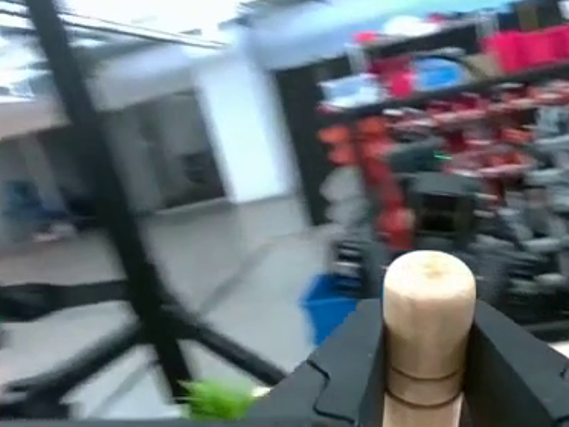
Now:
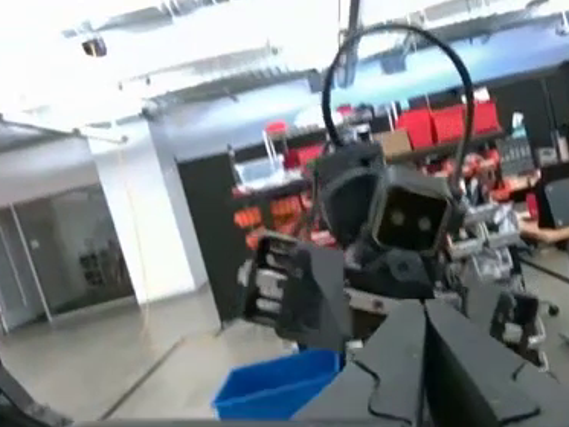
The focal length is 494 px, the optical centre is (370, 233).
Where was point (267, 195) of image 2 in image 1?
[353, 114]
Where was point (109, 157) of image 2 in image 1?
[207, 63]
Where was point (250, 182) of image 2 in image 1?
[337, 100]
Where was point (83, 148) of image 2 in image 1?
[182, 54]
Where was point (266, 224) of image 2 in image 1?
[350, 141]
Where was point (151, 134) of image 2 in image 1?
[245, 41]
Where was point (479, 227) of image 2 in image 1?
[559, 157]
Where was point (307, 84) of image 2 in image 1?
out of view
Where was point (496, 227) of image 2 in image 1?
out of view
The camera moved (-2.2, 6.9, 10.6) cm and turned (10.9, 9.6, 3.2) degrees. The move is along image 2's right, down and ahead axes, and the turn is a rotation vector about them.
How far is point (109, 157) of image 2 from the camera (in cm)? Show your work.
In image 1: (207, 63)
Lens distortion: small
With the camera's turn undone = (207, 63) rotated by (-10.9, -9.6, -3.2) degrees = (112, 166)
Disparity in y = 166 - 157 = 9 px, too small to triangulate
Estimated depth ~ 524.0 cm
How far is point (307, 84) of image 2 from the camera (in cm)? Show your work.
In image 1: out of view, so can't triangulate
Estimated depth ~ 510.7 cm
